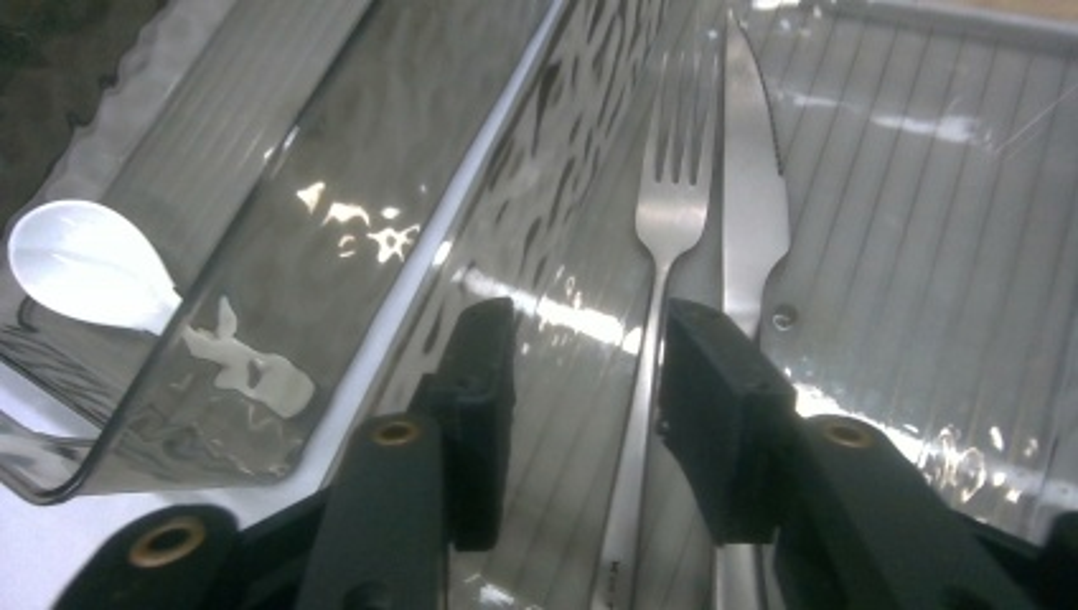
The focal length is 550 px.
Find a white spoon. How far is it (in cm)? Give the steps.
Position in the image: (87, 268)
Edges: (74, 316), (119, 214)
Span in pixels = √((119 − 74)² + (316 − 214)²) = 111 px
Actual span ≈ 4.2 cm
Distance from the camera = focal length × actual span ÷ span in pixels = 550 × 4.2 ÷ 111 = 20.8 cm
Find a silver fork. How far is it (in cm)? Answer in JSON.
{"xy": [675, 179], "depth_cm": 19.2}
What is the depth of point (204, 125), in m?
0.240
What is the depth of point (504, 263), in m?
0.147
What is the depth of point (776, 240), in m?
0.177
